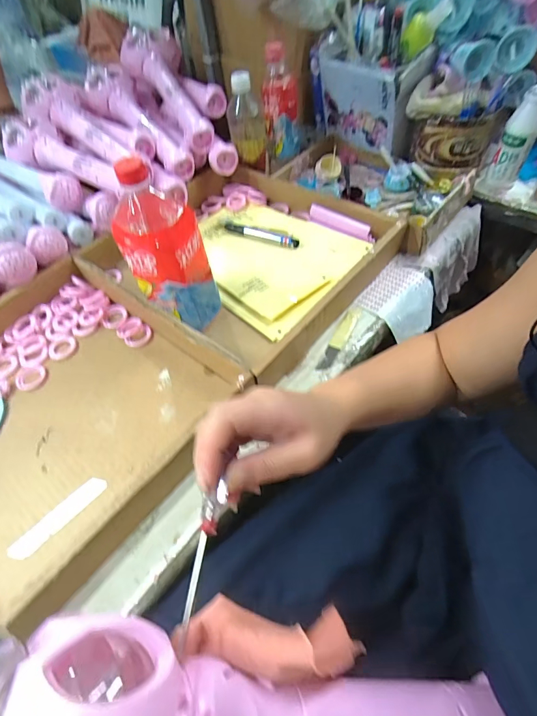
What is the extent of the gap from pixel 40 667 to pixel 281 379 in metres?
0.350

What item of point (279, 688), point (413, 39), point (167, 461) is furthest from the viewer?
point (413, 39)

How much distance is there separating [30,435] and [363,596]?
1.322ft

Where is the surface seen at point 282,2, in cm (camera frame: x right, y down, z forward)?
(2.5, -63.7, 67.4)

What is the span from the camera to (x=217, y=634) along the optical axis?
202mm

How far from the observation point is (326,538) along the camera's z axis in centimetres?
38.7

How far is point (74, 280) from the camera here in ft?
1.849

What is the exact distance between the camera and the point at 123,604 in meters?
0.336

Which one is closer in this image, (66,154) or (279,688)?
(279,688)

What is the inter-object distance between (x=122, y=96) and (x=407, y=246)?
0.594m

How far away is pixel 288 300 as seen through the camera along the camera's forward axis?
0.544 m

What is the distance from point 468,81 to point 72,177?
638 millimetres

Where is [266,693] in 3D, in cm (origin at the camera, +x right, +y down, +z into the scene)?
(-0.1, 17.6, 19.7)

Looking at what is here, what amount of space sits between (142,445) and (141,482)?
0.277 feet

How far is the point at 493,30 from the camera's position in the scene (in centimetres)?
60.6

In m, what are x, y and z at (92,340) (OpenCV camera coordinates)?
(-0.247, -0.024, 0.530)

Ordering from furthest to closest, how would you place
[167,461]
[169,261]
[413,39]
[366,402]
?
[413,39] → [169,261] → [167,461] → [366,402]

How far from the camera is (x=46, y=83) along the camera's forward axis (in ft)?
2.217

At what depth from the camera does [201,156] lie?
0.665 m

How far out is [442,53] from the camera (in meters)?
0.613

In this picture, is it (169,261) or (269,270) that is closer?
(169,261)

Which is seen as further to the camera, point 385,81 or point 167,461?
point 385,81

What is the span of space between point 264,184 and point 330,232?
159 millimetres
